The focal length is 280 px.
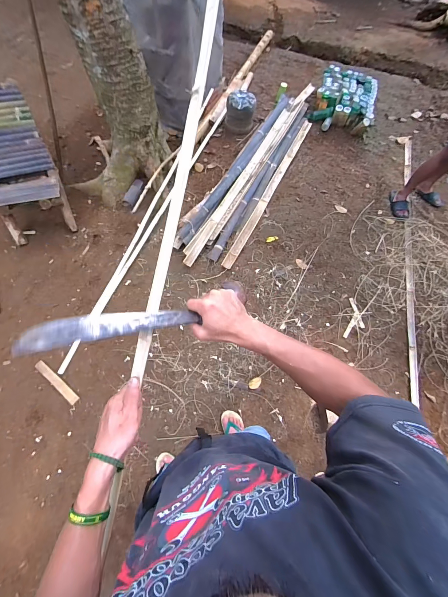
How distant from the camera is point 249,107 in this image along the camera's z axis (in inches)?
86.34

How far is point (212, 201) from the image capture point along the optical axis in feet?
6.429

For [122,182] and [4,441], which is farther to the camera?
[122,182]

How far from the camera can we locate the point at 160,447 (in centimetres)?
136.9

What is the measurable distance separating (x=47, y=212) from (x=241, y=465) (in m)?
2.146

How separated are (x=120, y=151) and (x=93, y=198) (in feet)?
1.413

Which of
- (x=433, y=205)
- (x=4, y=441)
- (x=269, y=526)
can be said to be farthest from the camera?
(x=433, y=205)

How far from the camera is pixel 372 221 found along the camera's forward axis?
2082 millimetres

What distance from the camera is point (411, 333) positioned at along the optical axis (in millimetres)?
1656

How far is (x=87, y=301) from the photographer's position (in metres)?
1.728

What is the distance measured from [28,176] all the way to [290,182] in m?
1.828

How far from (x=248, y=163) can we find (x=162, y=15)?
1.124m

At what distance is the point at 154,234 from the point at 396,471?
1937mm

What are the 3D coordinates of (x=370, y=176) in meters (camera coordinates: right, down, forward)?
(1.216, -1.013, 2.323)

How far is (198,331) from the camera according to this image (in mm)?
487

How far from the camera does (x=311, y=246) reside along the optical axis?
1933mm

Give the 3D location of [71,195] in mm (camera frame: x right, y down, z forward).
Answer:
(-1183, -801, 2174)

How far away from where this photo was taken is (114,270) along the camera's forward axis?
5.959 ft

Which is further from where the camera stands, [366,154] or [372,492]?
[366,154]

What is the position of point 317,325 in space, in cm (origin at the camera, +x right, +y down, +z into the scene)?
(56.6, 16.6, 168.5)

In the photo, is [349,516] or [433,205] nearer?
[349,516]

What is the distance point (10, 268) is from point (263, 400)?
70.23 inches

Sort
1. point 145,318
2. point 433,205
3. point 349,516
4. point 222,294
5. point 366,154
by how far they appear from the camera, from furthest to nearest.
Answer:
point 366,154 > point 433,205 > point 222,294 > point 145,318 > point 349,516
